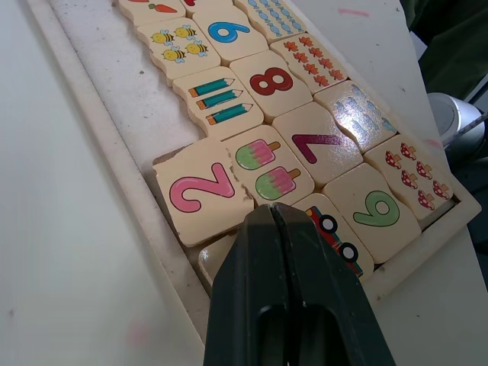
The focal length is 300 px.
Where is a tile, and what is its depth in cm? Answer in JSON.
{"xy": [328, 154], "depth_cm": 12.6}
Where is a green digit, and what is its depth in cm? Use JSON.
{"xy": [371, 219], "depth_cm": 11.6}
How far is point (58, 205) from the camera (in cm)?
10.2
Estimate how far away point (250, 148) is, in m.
0.120
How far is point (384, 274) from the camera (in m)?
0.109
